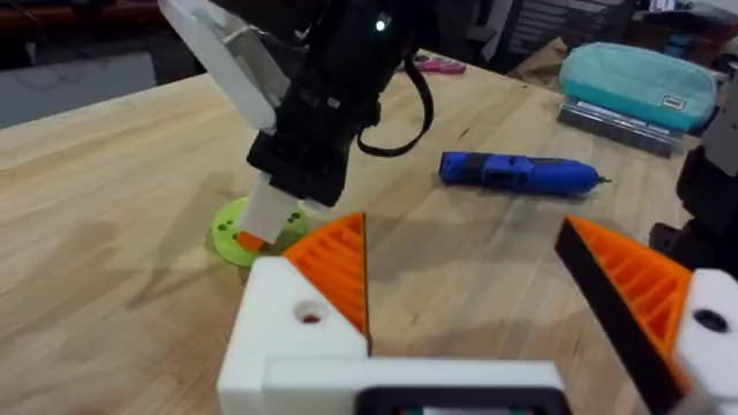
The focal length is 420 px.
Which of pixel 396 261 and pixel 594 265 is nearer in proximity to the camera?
pixel 594 265

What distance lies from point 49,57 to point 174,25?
4.670 feet

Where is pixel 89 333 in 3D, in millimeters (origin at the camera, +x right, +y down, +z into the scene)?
(-202, 89, 307)

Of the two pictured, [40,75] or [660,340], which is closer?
[660,340]

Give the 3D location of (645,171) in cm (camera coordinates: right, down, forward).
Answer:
(42.8, -6.2, 64.3)

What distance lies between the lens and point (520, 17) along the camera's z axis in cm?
168.1

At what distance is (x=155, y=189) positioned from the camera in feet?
1.475

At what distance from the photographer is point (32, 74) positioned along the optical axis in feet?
4.124

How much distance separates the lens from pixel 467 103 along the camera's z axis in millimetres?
765

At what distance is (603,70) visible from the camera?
0.718 metres

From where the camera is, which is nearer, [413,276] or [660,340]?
[660,340]

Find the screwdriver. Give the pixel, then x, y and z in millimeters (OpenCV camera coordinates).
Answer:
[516, 171], at (186, -50, 520)

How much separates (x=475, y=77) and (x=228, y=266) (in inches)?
27.59

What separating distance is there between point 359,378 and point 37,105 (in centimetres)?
160.7

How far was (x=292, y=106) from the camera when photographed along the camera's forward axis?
0.880 ft

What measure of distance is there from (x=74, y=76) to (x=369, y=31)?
147.7 centimetres

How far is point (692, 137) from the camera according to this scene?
781 mm

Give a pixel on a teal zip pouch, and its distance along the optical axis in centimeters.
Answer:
[637, 80], 70.2 centimeters

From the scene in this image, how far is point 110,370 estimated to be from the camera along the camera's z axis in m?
0.288
